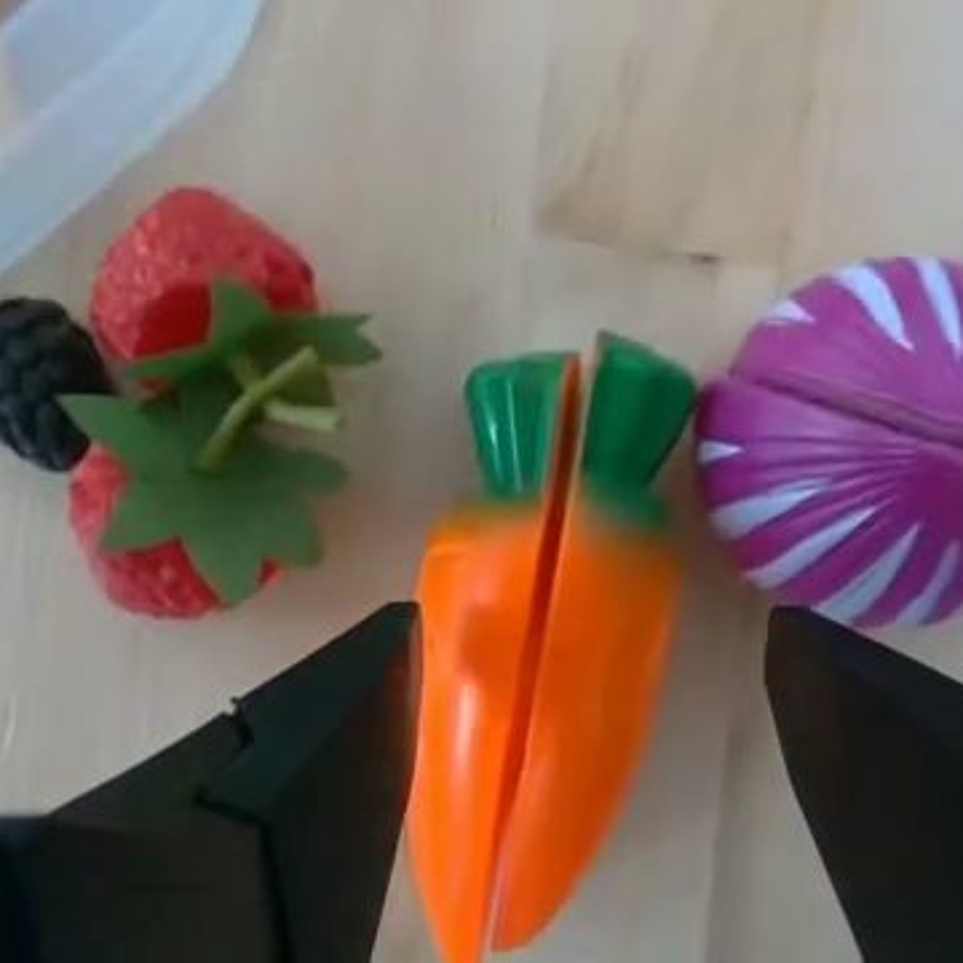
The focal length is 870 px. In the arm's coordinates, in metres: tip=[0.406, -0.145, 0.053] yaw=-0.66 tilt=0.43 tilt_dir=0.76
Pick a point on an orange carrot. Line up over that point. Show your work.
Orange carrot: pixel (536, 667)
Going straight down, the gripper lands at: (591, 640)
Error right in the image ≈ -0.007 m
Error up in the image ≈ -0.004 m
Image right, in the arm's axes = (cos(yaw), sin(yaw)) = (cos(-0.66), sin(-0.66)) = (0.790, -0.613)
Image up, in the arm's axes = (-sin(yaw), cos(yaw)) = (0.613, 0.790)
Move = error right × image right + error up × image up = -0.007 × (0.790, -0.613) + (-0.004) × (0.613, 0.790) = (-0.008, 0.001) m
New position = tip + move = (0.406, -0.145) + (-0.008, 0.001) = (0.398, -0.144) m
Distance to move = √((-0.008)² + 0.001²) = 0.008 m
Lined up before the move (within 0.02 m)? 0.008 < 0.02, so yes
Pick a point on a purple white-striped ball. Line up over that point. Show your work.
Purple white-striped ball: pixel (897, 440)
Going straight down, the gripper lands at: (591, 640)
Error right in the image ≈ 0.037 m
Error up in the image ≈ 0.025 m
Image right, in the arm's axes = (cos(yaw), sin(yaw)) = (cos(-0.66), sin(-0.66)) = (0.790, -0.613)
Image up, in the arm's axes = (-sin(yaw), cos(yaw)) = (0.613, 0.790)
Move = error right × image right + error up × image up = 0.037 × (0.790, -0.613) + 0.025 × (0.613, 0.790) = (0.045, -0.003) m
New position = tip + move = (0.406, -0.145) + (0.045, -0.003) = (0.451, -0.148) m
Distance to move = √(0.045² + (-0.003)²) = 0.045 m
Lined up before the move (within 0.02 m)? 0.045 ≥ 0.02, so no
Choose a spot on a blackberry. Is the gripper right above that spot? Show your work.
Blackberry: pixel (17, 375)
Going straight down, the gripper lands at: (591, 640)
Error right in the image ≈ -0.082 m
Error up in the image ≈ 0.037 m
Image right, in the arm's axes = (cos(yaw), sin(yaw)) = (cos(-0.66), sin(-0.66)) = (0.790, -0.613)
Image up, in the arm's axes = (-sin(yaw), cos(yaw)) = (0.613, 0.790)
Move = error right × image right + error up × image up = -0.082 × (0.790, -0.613) + 0.037 × (0.613, 0.790) = (-0.042, 0.079) m
New position = tip + move = (0.406, -0.145) + (-0.042, 0.079) = (0.364, -0.066) m
Distance to move = √((-0.042)² + 0.079²) = 0.089 m
Lined up (within 0.02 m)? 0.089 ≥ 0.02, so no
